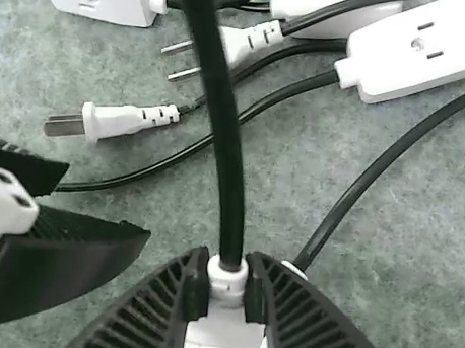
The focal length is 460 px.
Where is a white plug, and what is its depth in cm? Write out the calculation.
Position in the image: (98, 122)
Opposite edges: (47, 120), (165, 124)
Size in pixels = √((165 − 47)² + (124 − 120)²) = 118 px
Physical size ≈ 4.8 cm
Distance = focal length × physical size / size in pixels = 460 × 4.8 / 118 = 18.7 cm
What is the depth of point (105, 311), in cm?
9.8
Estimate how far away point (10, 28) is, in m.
0.235
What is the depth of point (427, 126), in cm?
18.5
